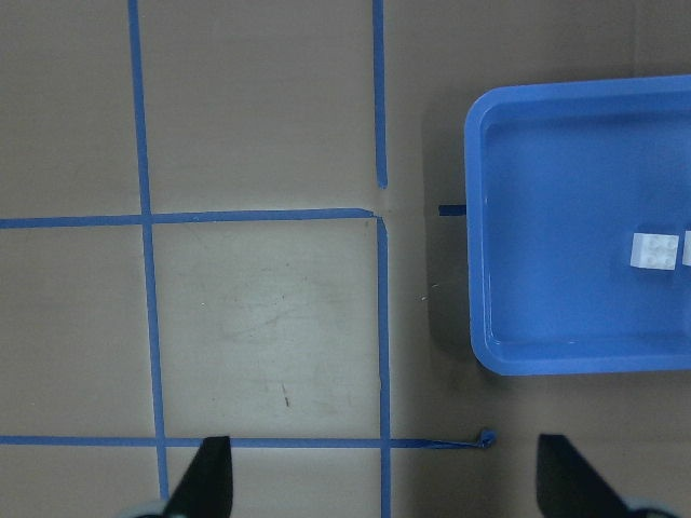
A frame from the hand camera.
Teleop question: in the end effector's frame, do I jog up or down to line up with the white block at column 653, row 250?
up
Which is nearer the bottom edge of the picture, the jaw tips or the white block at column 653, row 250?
the jaw tips
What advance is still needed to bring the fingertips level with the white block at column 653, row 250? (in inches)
12.3
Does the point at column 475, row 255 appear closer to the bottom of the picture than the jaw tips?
no
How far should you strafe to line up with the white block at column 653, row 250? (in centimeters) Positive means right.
26.9
